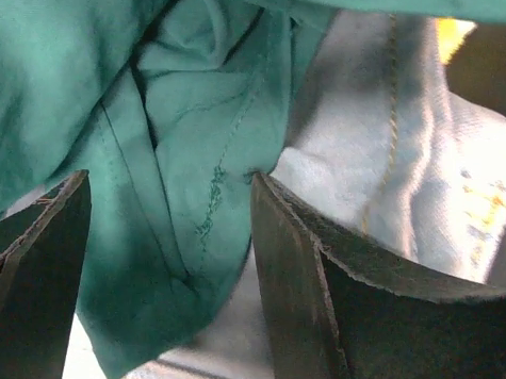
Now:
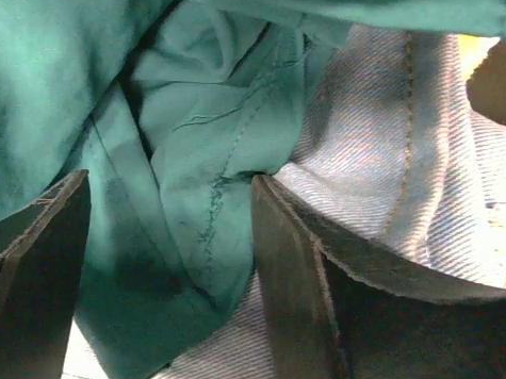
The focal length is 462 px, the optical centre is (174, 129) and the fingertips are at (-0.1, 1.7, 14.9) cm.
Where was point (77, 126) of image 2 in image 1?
[85, 113]
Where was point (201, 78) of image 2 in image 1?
[200, 66]
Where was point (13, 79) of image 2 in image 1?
[28, 68]
